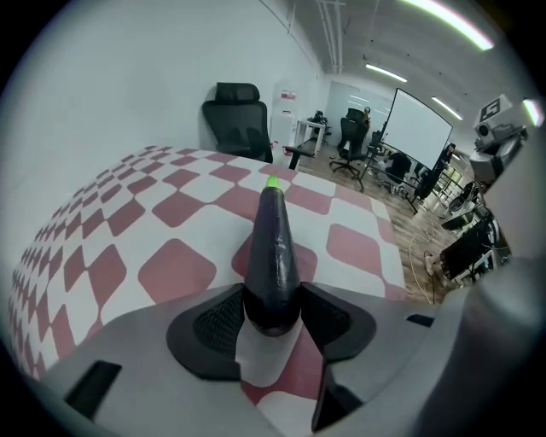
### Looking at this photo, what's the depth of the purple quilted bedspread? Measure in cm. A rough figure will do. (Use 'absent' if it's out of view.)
absent

### camera distance: the eggplant less than pixel 156,193? Return a boolean. (Use 'absent' if it's out of view.)
true

